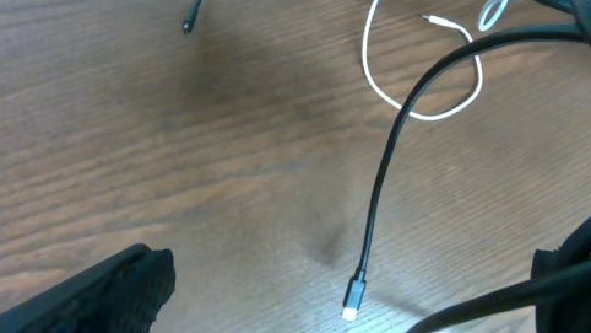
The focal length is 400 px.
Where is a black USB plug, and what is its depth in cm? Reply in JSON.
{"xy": [356, 288], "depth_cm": 29.2}
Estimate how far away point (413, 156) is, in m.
0.330
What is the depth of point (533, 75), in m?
0.370
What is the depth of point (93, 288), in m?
0.071
